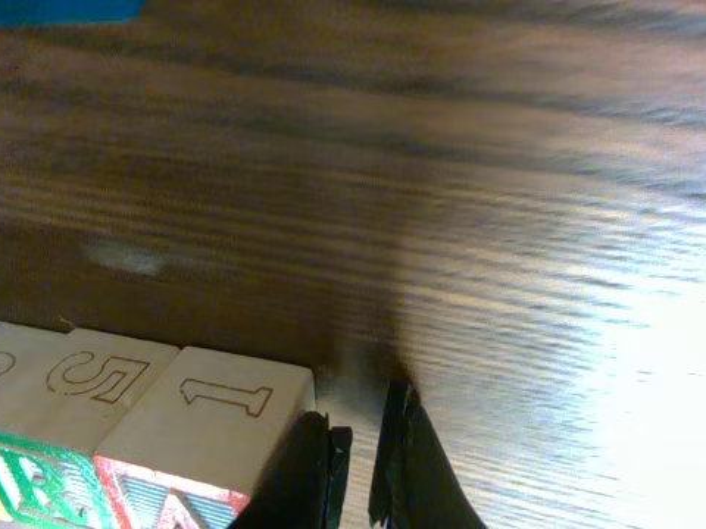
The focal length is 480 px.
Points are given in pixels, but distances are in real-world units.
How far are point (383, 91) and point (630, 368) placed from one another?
0.062 meters

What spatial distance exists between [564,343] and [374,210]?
0.040 meters

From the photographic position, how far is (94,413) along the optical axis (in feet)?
0.291

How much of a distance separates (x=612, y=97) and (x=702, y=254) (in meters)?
0.027

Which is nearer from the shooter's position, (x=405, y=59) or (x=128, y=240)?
(x=405, y=59)

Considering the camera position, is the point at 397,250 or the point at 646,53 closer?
the point at 646,53

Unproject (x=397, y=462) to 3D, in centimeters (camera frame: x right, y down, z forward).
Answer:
(0.6, 2.9, 7.0)

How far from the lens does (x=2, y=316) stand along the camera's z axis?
0.387 ft

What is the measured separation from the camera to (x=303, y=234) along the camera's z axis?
0.283ft

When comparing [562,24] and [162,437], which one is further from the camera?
[162,437]

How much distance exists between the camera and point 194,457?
80 mm

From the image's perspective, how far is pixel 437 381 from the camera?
0.309 ft

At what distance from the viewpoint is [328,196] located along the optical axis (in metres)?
0.081

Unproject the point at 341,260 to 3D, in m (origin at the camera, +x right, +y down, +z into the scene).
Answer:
(-0.002, -0.001, 0.087)

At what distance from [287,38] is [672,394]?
3.39 inches

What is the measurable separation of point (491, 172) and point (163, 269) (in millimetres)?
67

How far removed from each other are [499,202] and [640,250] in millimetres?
22

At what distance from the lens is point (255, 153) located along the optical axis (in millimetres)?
81

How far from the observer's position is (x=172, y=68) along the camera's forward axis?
0.077 meters

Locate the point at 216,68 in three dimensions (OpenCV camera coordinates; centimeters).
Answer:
(-2.2, -3.2, 7.6)

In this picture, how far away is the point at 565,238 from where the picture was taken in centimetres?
7.5
